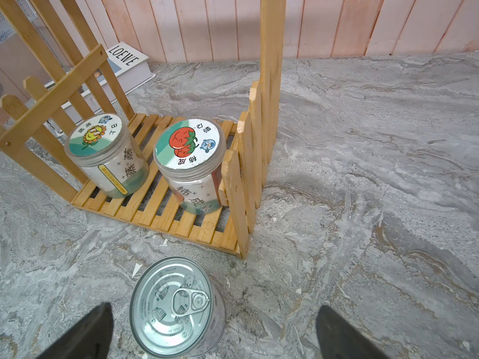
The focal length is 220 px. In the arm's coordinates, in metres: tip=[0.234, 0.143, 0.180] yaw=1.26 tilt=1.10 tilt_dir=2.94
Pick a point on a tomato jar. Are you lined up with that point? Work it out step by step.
Tomato jar: at (187, 144)
Going straight down, the gripper lands at: (248, 343)
Gap right in the image ~ -0.044 m
Gap up in the image ~ 0.173 m
Image right, in the arm's axes = (cos(yaw), sin(yaw)) = (cos(1.26), sin(1.26)) = (0.306, 0.952)
Image up, in the arm's axes = (-sin(yaw), cos(yaw)) = (-0.952, 0.306)
Move = gap right * image right + gap up * image up = -0.044 * (0.306, 0.952) + 0.173 * (-0.952, 0.306) = (-0.178, 0.011) m
Goal = tip + move = (0.234, 0.143) + (-0.178, 0.011) = (0.056, 0.154) m
Length of the move = sqrt((-0.178)**2 + 0.011**2) = 0.178 m
Lined up (within 0.02 m)? 0.178 >= 0.02, so no
